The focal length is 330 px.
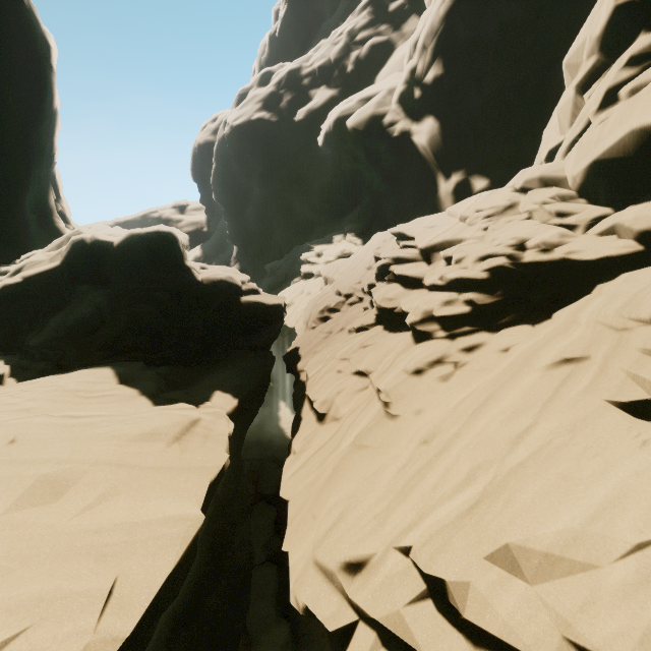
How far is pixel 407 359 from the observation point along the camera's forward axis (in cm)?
871

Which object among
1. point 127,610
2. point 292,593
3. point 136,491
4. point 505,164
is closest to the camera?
point 127,610

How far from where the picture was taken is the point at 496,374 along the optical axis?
7297 mm

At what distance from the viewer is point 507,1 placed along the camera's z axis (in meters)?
21.6

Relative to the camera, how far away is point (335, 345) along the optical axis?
13227 millimetres

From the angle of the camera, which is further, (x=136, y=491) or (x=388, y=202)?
(x=388, y=202)

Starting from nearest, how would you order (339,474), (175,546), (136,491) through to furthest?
(175,546) < (136,491) < (339,474)

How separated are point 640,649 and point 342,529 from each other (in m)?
4.06

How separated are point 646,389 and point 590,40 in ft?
38.4

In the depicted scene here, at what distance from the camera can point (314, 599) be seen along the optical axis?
5.46 metres

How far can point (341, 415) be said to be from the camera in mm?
9500

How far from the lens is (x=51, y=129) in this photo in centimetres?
2484

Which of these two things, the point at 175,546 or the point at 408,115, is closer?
the point at 175,546

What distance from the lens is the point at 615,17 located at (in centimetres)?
916

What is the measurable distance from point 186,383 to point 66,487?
6.35m

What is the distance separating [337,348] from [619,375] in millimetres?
8217

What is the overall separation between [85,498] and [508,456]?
22.1 ft

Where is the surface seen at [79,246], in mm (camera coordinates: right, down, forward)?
(-9015, -2893, 11945)

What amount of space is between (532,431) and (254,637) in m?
15.3

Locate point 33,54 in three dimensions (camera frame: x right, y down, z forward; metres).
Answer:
(-18.22, -16.89, 20.28)

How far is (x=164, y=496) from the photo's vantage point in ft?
18.1

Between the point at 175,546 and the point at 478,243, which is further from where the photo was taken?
the point at 478,243

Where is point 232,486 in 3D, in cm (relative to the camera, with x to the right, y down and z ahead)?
(-266, 460, 930)
